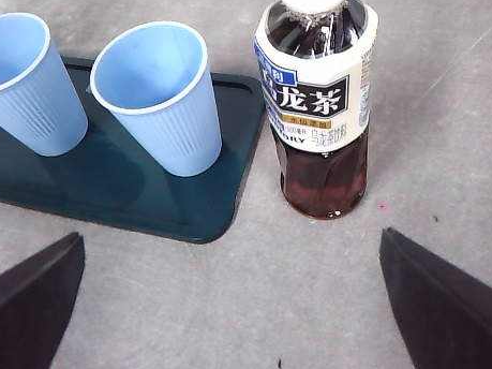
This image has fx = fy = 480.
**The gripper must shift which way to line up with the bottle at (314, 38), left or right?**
right

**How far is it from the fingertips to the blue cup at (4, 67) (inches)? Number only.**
13.9

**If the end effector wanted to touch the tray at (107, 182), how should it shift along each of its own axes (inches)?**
4.1 to the left, 4.6 down, 10.3 forward

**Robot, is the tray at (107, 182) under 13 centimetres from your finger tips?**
No

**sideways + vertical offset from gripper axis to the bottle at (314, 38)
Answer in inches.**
1.5 to the right, 1.2 up

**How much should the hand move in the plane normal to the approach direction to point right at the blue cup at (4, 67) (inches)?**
7.5 to the left, 1.0 down

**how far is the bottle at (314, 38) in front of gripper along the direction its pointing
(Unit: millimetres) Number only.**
121

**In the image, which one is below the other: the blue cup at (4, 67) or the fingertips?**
The fingertips

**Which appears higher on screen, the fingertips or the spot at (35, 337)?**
The fingertips

